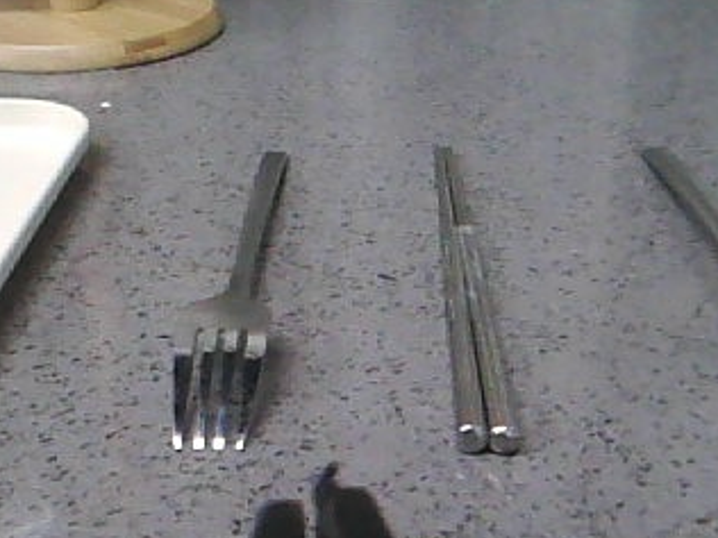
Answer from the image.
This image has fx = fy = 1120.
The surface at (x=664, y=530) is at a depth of 24.0 cm.
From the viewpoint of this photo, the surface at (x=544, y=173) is 41.1 cm away.
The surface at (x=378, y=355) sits 30.0 cm from the camera.
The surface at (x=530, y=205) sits 38.7 cm from the camera.
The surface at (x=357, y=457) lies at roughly 26.0 cm from the camera.
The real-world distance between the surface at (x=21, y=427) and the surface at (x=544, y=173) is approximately 22.0 cm.
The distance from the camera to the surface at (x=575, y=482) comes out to 25.4 cm.
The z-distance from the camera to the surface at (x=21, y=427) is 26.7 cm.
